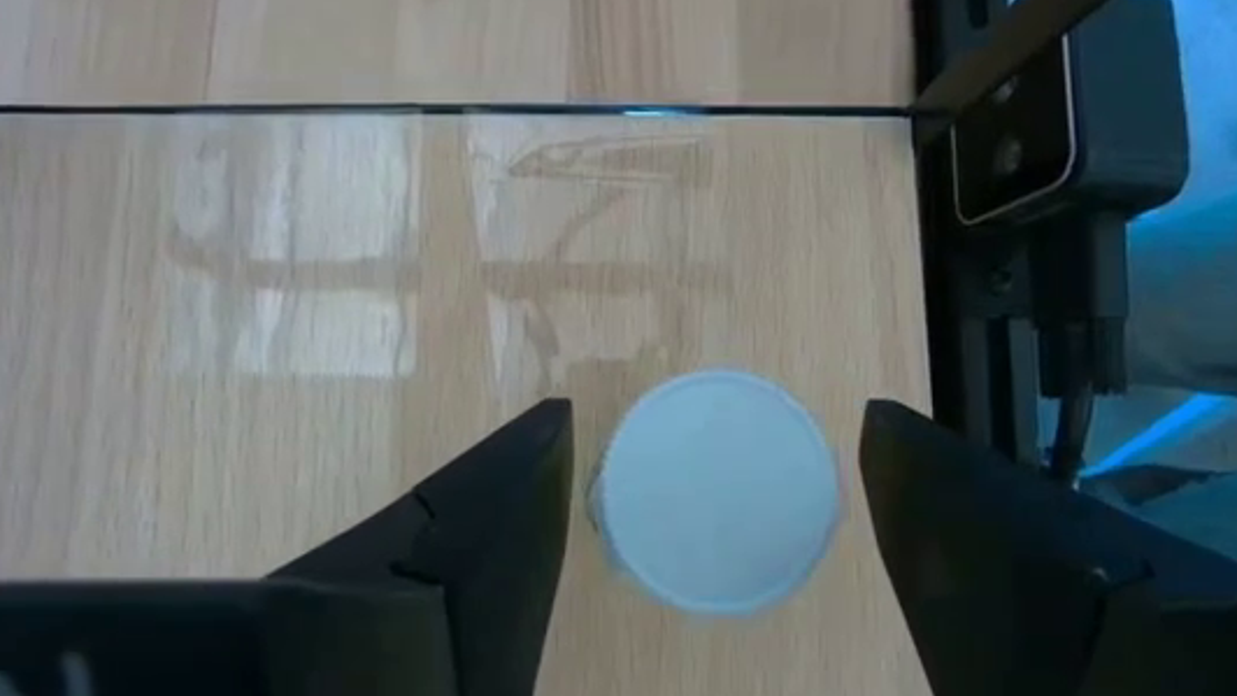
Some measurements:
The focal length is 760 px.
Input: Determine whether the white cap at (714,503) is wider than 52 mm. Return a boolean.
Output: False
